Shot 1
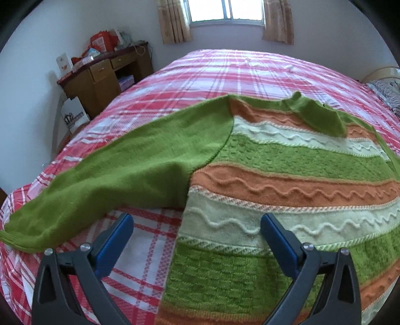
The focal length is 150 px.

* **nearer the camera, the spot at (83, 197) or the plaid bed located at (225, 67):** spot at (83, 197)
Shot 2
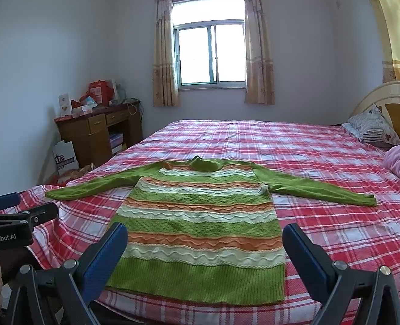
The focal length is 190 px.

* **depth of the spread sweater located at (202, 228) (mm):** 393
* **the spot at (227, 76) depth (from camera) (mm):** 2359
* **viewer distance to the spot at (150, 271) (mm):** 308
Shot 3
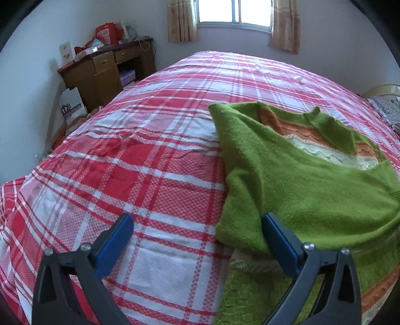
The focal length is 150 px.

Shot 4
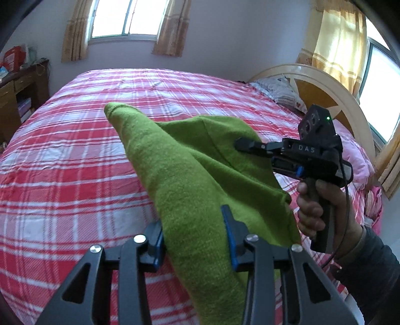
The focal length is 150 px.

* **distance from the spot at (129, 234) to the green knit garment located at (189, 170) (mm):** 125
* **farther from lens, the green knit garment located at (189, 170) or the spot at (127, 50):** spot at (127, 50)
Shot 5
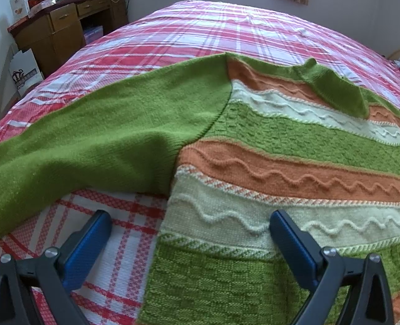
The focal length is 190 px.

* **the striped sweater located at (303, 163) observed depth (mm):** 132
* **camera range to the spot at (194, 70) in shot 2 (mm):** 2412
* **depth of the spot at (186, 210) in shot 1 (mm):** 108
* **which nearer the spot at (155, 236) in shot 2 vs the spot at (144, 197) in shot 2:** spot at (155, 236) in shot 2
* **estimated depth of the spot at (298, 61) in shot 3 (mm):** 1210
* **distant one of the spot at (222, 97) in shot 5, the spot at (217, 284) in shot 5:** spot at (222, 97) in shot 5
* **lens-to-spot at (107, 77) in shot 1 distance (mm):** 1098
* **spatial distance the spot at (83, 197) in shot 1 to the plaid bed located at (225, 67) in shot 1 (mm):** 528
